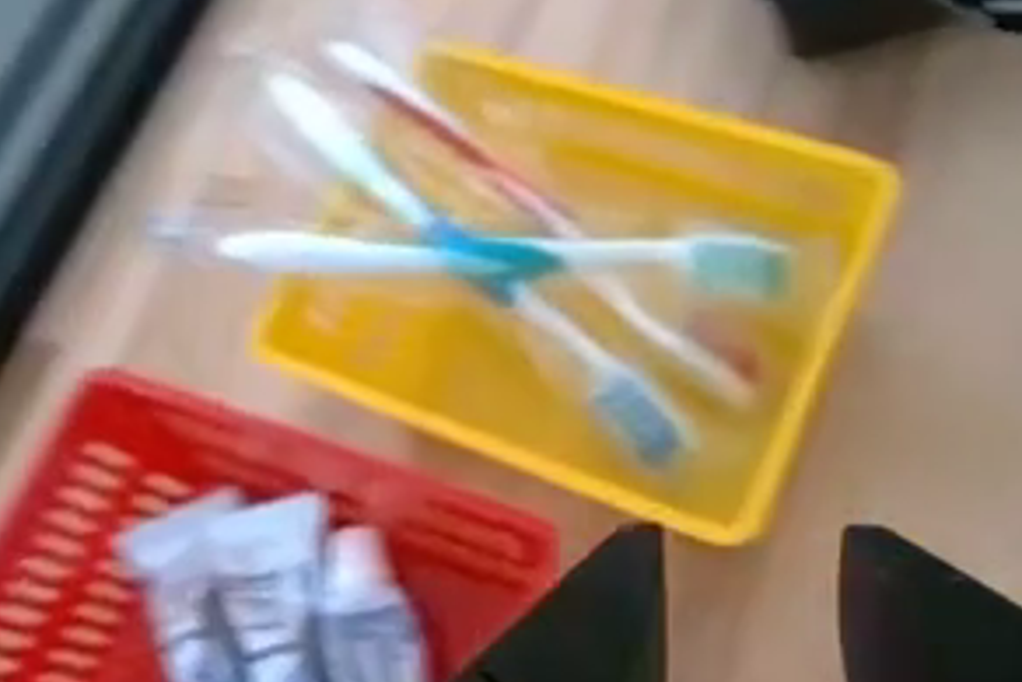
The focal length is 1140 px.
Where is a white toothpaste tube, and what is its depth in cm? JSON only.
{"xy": [369, 620], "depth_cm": 31.6}
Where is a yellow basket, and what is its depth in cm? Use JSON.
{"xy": [414, 347], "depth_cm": 35.9}
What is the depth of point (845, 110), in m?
0.379
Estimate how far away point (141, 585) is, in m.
0.342
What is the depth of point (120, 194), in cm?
41.2
